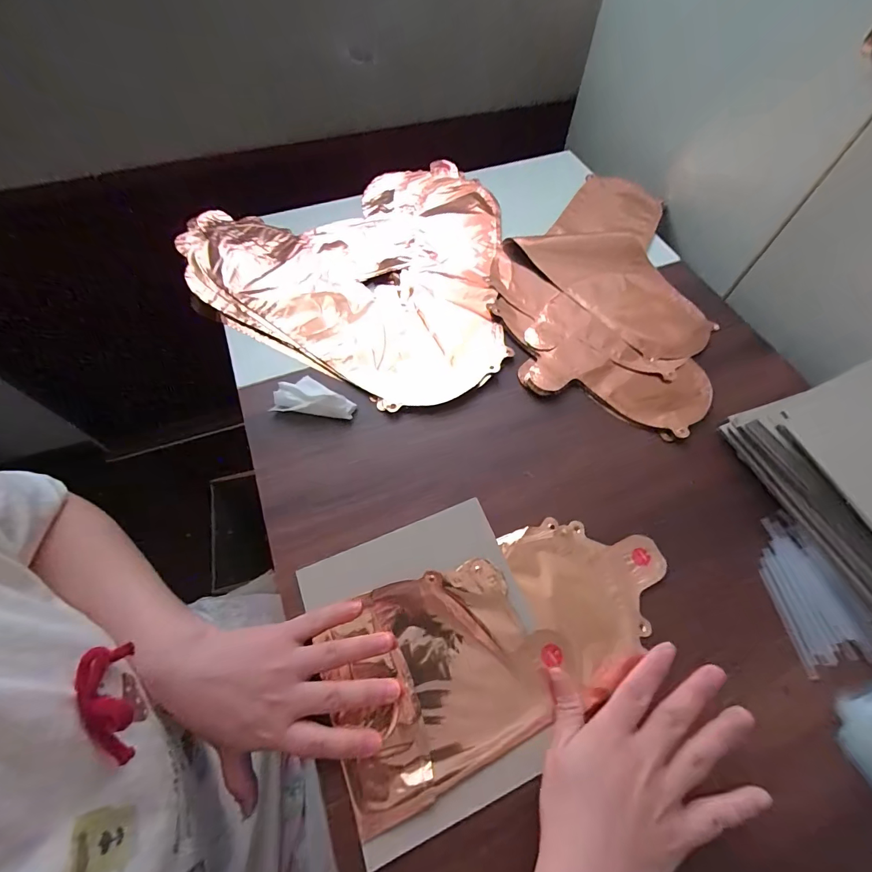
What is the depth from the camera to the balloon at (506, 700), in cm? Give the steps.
Edge pixels: (343, 766), (667, 564)
Physical size across the line of sight ≈ 29.5 cm
Apparent size = √((667 − 343)² + (766 − 564)²) = 382 px
Focal length ≈ 400 px
Distance = focal length × physical size ÷ apparent size = 400 × 29.5 ÷ 382 = 30.9 cm
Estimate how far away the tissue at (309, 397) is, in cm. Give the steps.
Edge pixels: (273, 394), (356, 404)
Physical size across the line of sight ≈ 8.4 cm
Apparent size = √((356 − 273)² + (404 − 394)²) = 84 px
Distance = focal length × physical size ÷ apparent size = 400 × 8.4 ÷ 84 = 40.0 cm
